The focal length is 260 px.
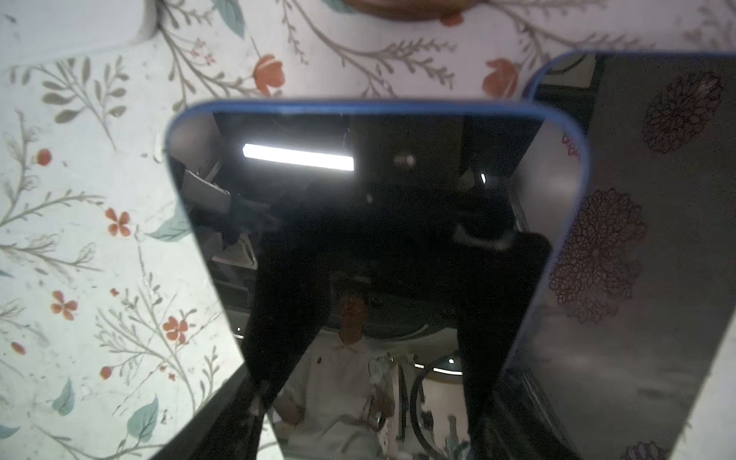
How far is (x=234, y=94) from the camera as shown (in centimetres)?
9.2

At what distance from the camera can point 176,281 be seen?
112mm

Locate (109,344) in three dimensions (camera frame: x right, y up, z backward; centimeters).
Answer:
(-12.3, -5.5, -12.3)

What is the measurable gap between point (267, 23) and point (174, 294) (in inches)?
4.30

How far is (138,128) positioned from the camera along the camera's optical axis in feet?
0.326

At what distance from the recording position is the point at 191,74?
3.65 inches

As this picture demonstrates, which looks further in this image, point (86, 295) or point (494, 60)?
point (86, 295)

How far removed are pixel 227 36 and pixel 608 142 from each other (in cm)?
12.4

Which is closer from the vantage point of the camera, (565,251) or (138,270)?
(565,251)

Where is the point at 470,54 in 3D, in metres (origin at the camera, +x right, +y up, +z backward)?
(0.033, 0.050, -0.081)

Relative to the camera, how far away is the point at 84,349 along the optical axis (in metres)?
0.126

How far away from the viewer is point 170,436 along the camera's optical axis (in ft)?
0.430

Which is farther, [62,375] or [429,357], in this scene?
[62,375]

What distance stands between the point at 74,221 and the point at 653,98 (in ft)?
0.691

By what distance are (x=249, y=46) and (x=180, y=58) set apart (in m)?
0.027

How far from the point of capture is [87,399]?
0.434 ft

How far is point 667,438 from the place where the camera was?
0.090 metres

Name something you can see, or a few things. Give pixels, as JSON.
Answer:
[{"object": "blue-cased phone", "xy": [398, 207]}]
